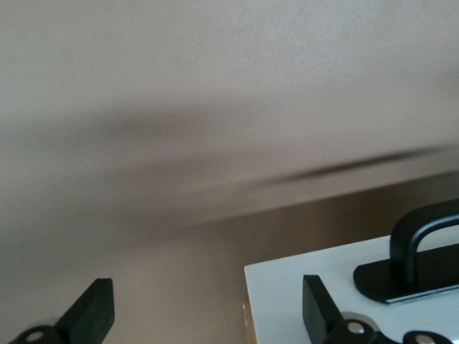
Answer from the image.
Compute the distance between the fingertips and the handle.
(A) 24 millimeters
(B) 52 millimeters
(C) 114 millimeters
(D) 11 millimeters
C
